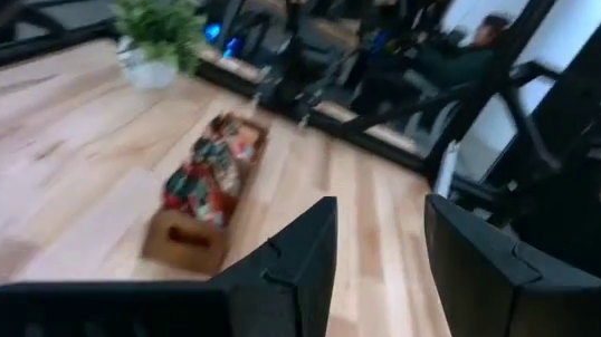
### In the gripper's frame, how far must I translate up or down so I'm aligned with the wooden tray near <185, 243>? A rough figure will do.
down 15 centimeters

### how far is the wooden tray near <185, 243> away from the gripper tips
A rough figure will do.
30 centimeters

